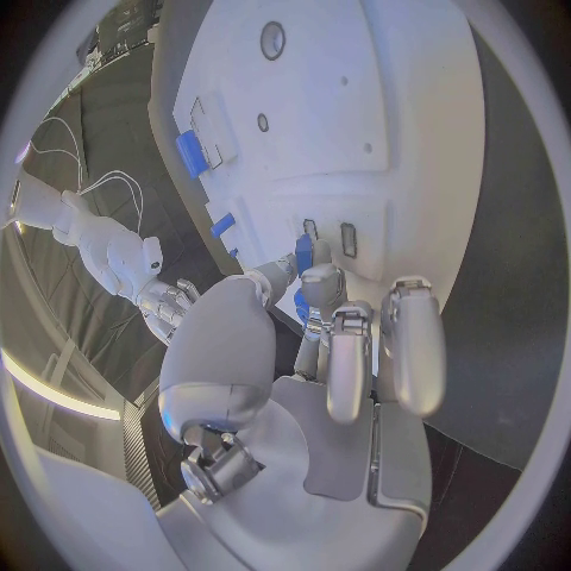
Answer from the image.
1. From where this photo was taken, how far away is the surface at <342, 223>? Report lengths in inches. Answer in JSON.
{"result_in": 4.4}
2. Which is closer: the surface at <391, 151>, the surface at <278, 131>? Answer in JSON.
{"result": "surface at <391, 151>"}
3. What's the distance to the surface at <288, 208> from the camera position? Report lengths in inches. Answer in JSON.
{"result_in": 5.8}
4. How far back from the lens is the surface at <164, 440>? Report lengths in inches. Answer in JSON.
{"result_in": 26.5}
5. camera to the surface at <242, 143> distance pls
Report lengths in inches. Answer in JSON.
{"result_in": 5.4}
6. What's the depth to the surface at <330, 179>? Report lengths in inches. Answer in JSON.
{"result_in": 4.0}
